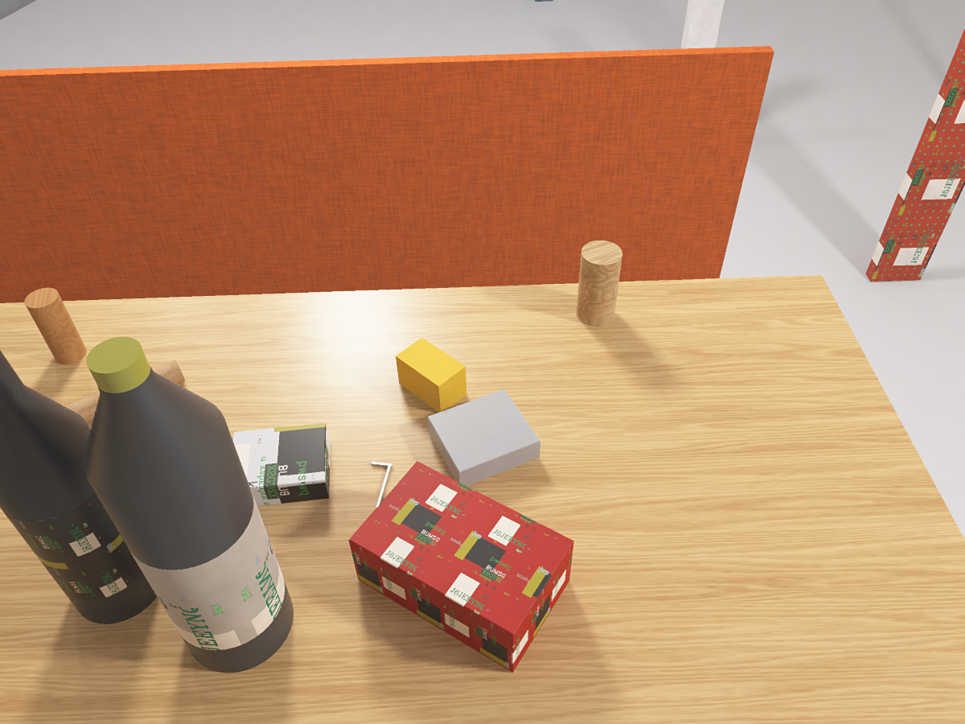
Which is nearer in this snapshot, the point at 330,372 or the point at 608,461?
the point at 608,461

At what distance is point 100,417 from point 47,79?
0.89 m

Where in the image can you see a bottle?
[185, 510]

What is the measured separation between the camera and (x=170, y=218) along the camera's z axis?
51.19 inches

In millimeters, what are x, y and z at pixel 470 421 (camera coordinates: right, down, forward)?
(-12, 58, 789)

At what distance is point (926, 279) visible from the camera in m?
2.27

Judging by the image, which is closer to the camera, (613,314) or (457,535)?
(457,535)

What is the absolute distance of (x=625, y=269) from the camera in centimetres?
140.5

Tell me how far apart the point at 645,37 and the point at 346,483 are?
324.7 cm

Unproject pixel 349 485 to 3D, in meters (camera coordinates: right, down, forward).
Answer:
(-0.128, 0.119, 0.767)

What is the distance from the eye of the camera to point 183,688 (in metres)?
0.63

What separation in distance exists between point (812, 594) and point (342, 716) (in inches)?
15.76

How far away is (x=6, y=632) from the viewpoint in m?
0.67

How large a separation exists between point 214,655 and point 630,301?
59.4 centimetres

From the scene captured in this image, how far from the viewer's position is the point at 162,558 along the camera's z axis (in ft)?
1.70

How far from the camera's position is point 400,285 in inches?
55.69

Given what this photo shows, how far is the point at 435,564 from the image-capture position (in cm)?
63.2

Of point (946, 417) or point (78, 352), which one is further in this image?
point (946, 417)

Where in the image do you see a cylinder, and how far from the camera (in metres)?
(55, 326), 0.857 metres
